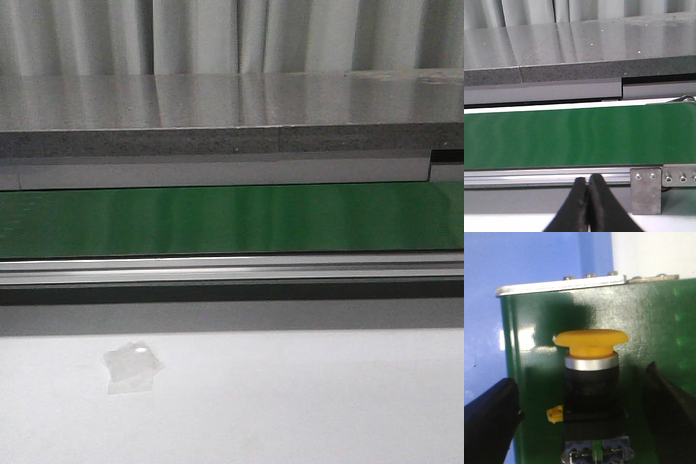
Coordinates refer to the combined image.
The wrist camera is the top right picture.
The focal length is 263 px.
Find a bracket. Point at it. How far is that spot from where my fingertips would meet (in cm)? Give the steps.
Where the fingertips would meet: at (591, 195), depth ≈ 11.7 cm
Bracket: at (647, 191), depth ≈ 29.5 cm
Forward = object depth - fingertip depth = 29.5 - 11.7 = 17.8 cm
Right of the fingertips ≈ 6.3 cm
Down from the fingertips ≈ 4.3 cm
Total distance = √(forward² + right² + down²) = √(17.8² + 6.3² + 4.3²) = 19.4 cm
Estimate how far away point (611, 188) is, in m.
0.323
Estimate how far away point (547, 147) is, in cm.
33.2
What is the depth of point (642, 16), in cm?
101.8
